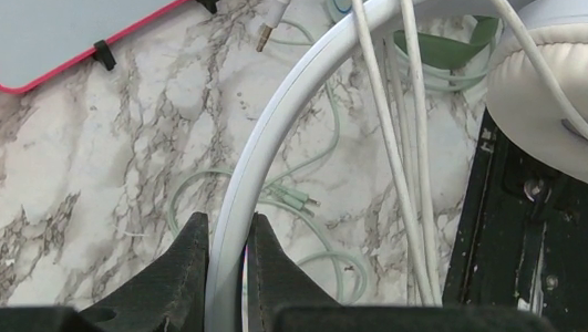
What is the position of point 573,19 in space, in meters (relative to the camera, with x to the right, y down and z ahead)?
(0.070, -0.037, 0.126)

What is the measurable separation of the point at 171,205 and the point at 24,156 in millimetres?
169

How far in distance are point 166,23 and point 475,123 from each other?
0.394 metres

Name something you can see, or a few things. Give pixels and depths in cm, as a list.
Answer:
- headband (301, 103): 12.3 cm

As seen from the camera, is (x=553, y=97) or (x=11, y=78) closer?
(x=553, y=97)

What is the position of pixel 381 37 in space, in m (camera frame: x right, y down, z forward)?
(0.023, -0.035, 0.131)

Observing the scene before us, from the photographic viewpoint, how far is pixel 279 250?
11.0 centimetres

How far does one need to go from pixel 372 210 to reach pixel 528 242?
0.164m

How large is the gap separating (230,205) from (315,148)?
421mm

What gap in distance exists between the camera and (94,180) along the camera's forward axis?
19.20 inches

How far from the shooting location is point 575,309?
488mm

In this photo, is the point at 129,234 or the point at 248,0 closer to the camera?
the point at 129,234

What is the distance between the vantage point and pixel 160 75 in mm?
555

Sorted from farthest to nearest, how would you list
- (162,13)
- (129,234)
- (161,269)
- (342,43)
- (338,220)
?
(162,13) → (338,220) → (129,234) → (342,43) → (161,269)

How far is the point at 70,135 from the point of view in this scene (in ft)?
1.662

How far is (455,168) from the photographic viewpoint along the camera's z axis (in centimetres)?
54.8

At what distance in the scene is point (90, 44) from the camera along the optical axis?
527mm

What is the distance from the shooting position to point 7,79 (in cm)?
48.8
